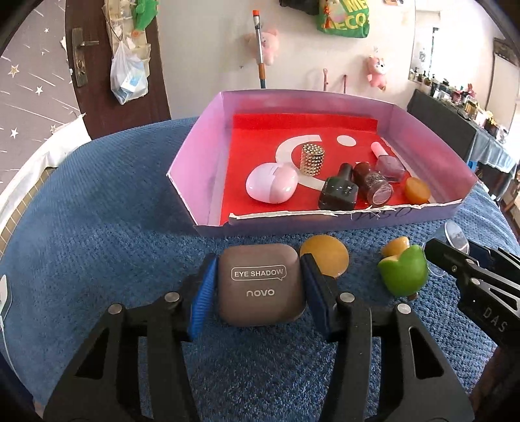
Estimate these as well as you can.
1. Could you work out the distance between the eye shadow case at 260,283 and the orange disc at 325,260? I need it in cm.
5.5 centimeters.
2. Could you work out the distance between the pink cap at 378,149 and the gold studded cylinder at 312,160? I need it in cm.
12.2 centimeters.
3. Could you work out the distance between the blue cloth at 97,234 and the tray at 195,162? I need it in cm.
14.0 centimeters.
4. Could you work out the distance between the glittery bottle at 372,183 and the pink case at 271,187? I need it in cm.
10.4 centimeters.
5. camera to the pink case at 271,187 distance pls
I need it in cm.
17.4 centimeters.
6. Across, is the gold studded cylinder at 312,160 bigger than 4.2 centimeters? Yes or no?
No.
